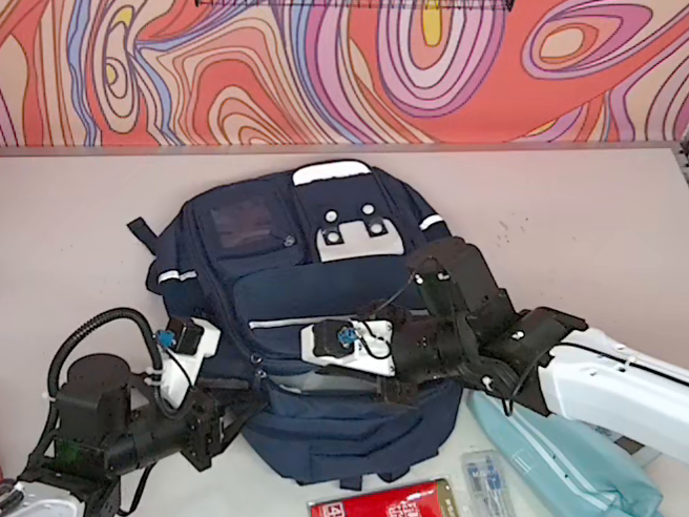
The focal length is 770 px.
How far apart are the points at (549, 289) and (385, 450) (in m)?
0.37
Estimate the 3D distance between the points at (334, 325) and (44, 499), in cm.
27.9
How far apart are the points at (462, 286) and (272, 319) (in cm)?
27.1
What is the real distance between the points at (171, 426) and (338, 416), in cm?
18.9
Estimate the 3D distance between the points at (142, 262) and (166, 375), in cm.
36.5
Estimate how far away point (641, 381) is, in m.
0.55
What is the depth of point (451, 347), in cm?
70.7
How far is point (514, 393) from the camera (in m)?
0.63
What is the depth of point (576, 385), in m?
0.59
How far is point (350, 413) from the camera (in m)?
0.84
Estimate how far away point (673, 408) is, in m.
0.53
